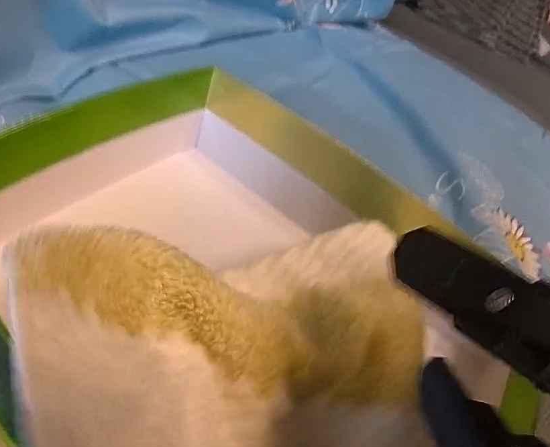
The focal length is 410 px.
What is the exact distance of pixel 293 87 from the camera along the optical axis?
400 mm

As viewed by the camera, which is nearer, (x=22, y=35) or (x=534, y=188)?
(x=22, y=35)

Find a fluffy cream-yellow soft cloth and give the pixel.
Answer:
(200, 386)

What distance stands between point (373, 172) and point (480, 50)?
2.861 ft

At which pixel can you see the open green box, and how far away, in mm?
[65, 117], 195 mm

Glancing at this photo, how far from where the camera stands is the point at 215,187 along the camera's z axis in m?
0.29

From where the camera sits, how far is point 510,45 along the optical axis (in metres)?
0.93

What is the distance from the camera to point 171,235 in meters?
0.25

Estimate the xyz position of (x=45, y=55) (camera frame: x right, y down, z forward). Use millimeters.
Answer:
(-223, -165, 333)

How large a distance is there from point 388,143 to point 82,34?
0.31 meters

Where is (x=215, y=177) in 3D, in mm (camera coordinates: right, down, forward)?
(-43, -33, 293)

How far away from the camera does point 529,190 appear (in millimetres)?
388

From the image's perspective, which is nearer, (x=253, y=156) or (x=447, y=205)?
(x=253, y=156)

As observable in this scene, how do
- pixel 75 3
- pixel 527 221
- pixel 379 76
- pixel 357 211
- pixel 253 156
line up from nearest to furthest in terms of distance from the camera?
pixel 357 211
pixel 253 156
pixel 75 3
pixel 527 221
pixel 379 76

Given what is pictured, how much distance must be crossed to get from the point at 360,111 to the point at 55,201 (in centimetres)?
29.4

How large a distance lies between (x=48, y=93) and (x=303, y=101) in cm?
24.5

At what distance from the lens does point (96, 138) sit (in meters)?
0.22

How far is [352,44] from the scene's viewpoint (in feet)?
1.79

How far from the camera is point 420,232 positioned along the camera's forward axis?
11.1 cm
